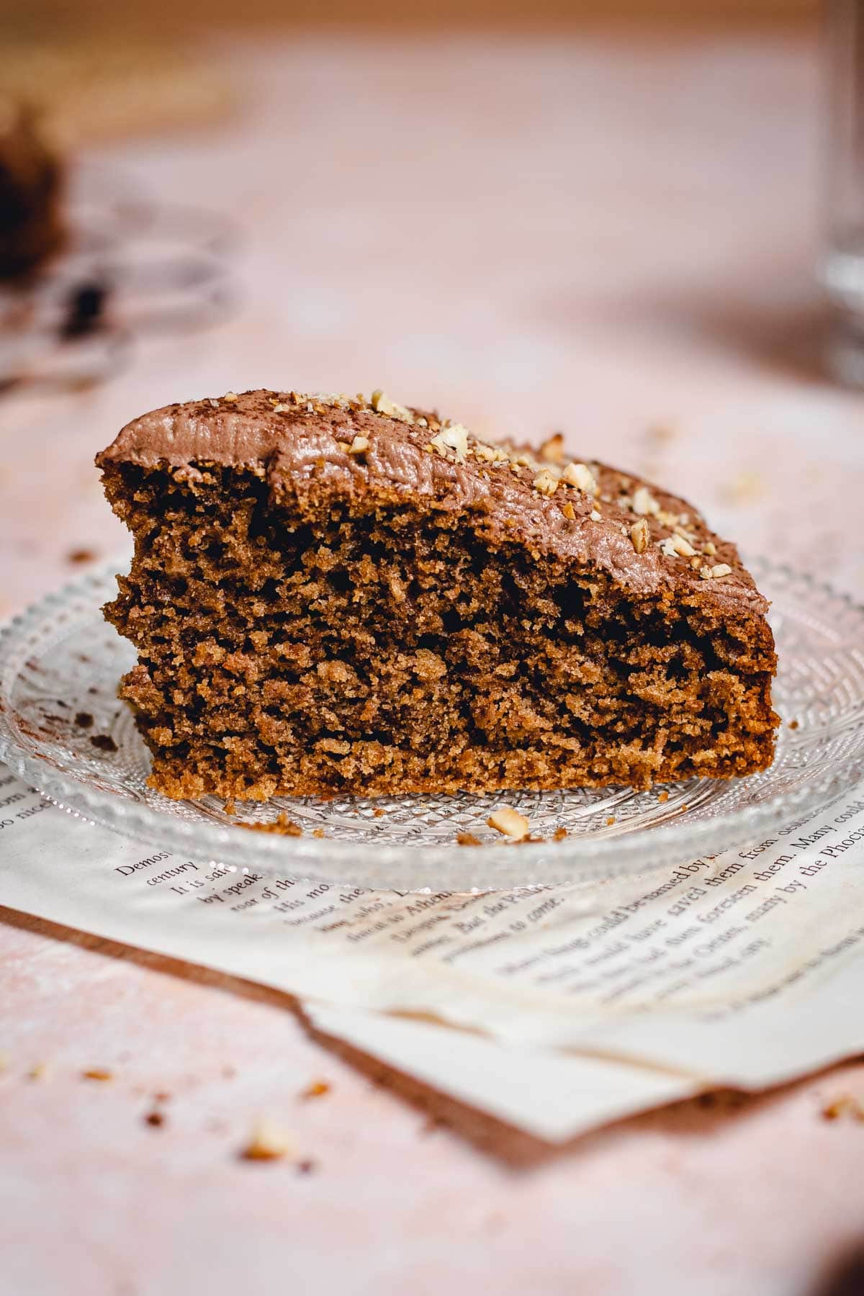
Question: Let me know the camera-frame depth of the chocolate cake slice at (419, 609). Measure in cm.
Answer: It's about 35.7 cm away.

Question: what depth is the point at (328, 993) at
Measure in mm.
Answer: The depth is 317 mm.

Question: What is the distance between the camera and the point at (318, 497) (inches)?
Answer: 13.5 in or so.

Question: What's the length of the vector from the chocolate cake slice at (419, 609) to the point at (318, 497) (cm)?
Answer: About 2.6 cm apart.

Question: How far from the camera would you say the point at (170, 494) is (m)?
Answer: It's 0.349 m away.

